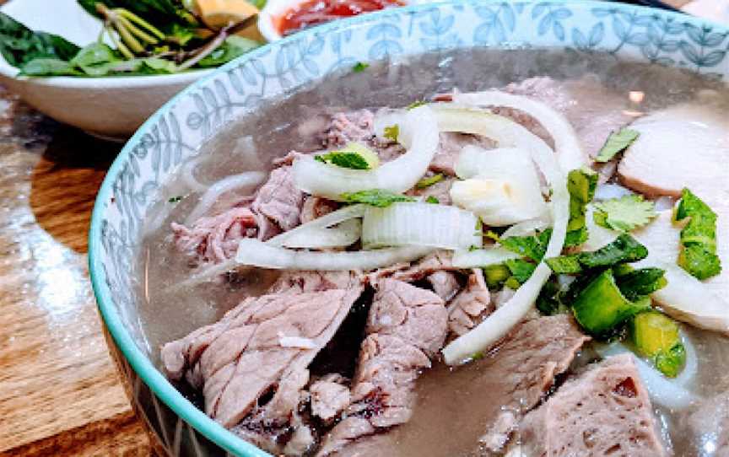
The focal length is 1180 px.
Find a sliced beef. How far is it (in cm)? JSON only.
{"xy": [260, 359], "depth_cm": 29.0}
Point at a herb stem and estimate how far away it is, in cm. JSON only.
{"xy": [140, 22], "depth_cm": 52.5}
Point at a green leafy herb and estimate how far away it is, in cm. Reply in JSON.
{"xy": [601, 256], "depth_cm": 29.9}
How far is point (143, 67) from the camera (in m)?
0.488
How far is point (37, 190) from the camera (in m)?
0.443
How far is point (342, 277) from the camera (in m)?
0.310
